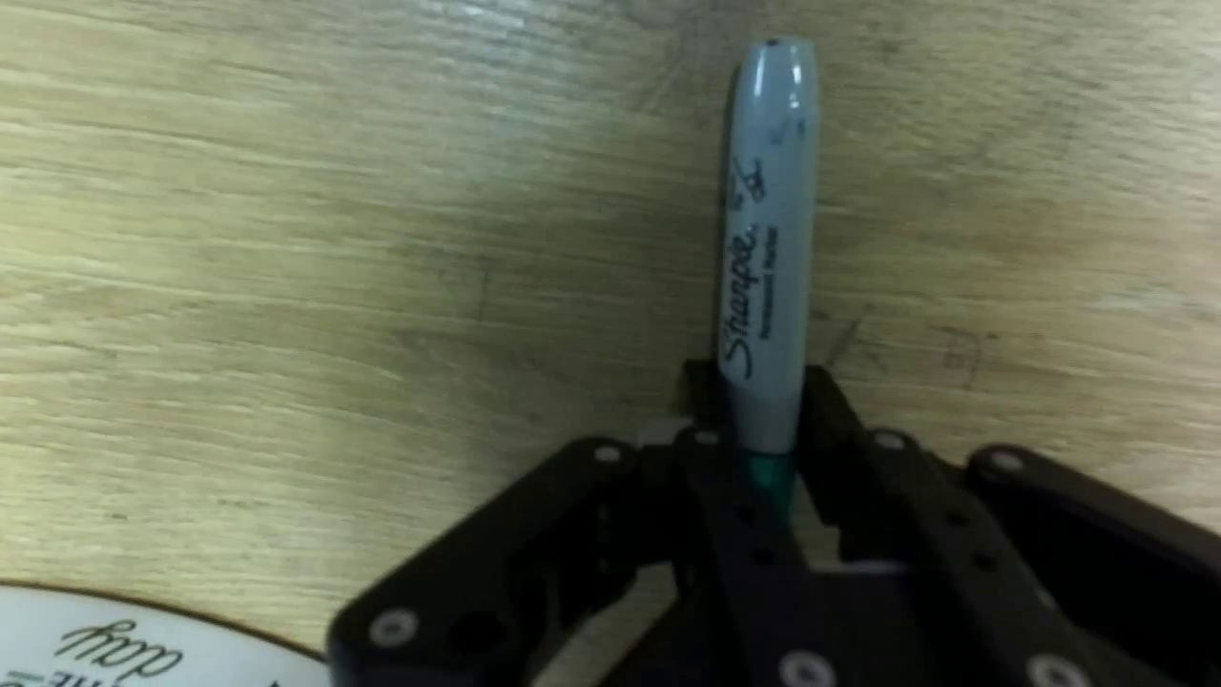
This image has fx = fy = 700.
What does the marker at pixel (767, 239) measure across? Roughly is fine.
0.02 meters.
